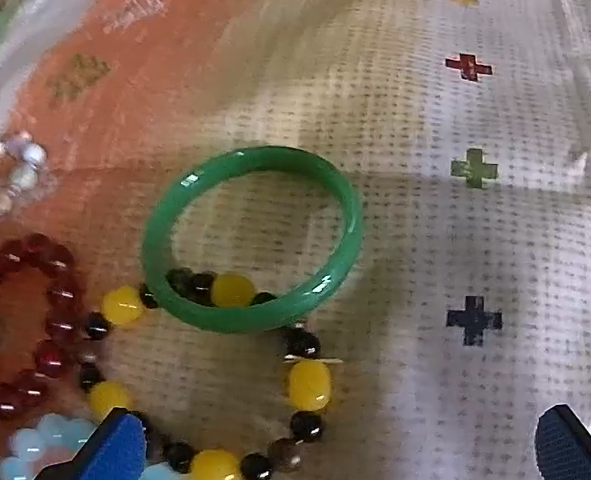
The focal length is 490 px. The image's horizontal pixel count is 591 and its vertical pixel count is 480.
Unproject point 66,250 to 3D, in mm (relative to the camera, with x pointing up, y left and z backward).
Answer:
(-2, 88, -173)

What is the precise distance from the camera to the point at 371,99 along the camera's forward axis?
187mm

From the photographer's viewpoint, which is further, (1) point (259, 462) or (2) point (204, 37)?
(2) point (204, 37)

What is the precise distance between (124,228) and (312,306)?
0.081 meters

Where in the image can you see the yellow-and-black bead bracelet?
[223, 391]

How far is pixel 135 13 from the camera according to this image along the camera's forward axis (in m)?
0.256

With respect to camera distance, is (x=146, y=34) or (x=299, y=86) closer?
(x=299, y=86)

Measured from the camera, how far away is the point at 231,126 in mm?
192

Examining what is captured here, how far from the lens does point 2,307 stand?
170mm

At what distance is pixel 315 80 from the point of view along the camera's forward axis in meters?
0.197

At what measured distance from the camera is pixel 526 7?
212 mm

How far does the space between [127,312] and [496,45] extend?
0.616 feet

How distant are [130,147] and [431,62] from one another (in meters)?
0.131

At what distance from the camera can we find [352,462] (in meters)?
0.124

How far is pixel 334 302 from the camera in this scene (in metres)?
0.150

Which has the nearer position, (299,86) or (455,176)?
(455,176)

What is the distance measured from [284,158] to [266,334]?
0.210ft

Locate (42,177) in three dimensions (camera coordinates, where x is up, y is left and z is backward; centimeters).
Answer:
(3.0, 11.4, -20.0)
